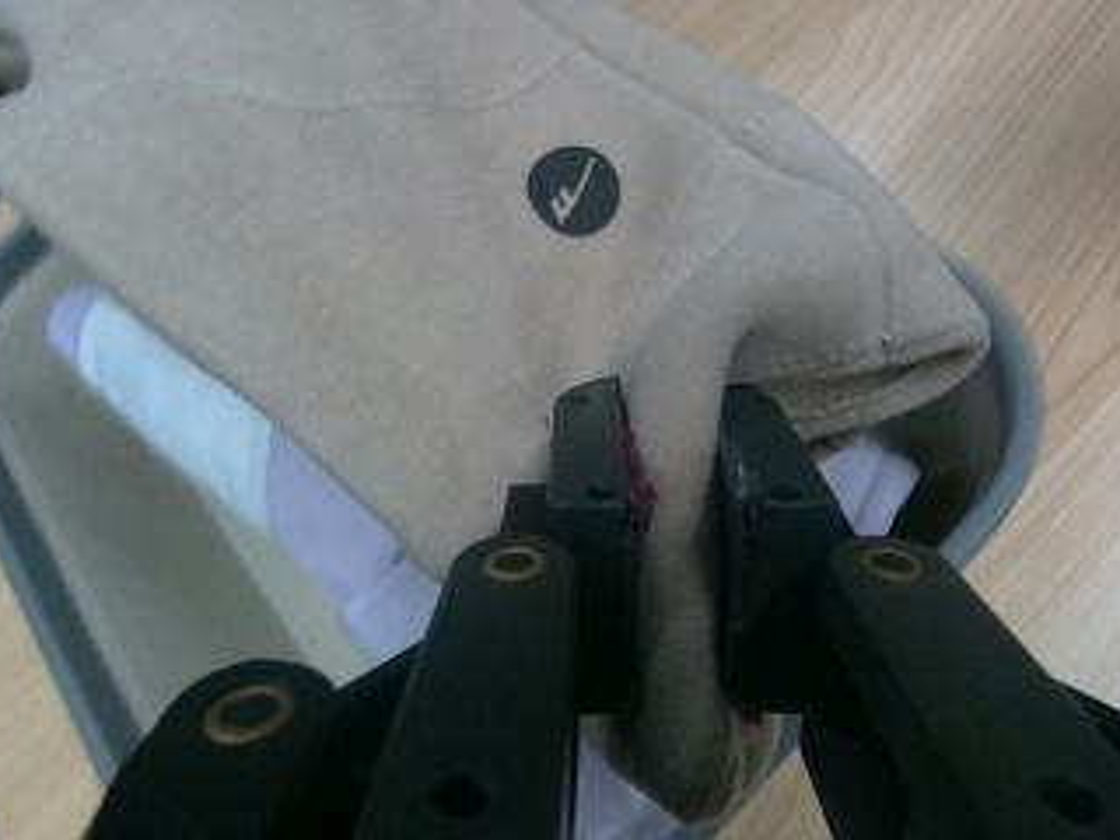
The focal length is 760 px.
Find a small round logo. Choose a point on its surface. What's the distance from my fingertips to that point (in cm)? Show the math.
Where the fingertips would meet: at (653, 470), depth ≈ 11.4 cm
Small round logo: at (575, 180), depth ≈ 13.4 cm
Ahead = object depth - fingertip depth = 13.4 - 11.4 = 2.0 cm
Right of the fingertips ≈ -1.2 cm
Down from the fingertips ≈ -5.0 cm
Straight-line distance = sqrt(ahead^2 + right^2 + down^2) = sqrt(2.0^2 + (-1.2)^2 + (-5.0)^2) = 5.5 cm
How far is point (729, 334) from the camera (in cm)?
9.8
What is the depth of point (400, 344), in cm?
11.8
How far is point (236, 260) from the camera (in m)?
0.122
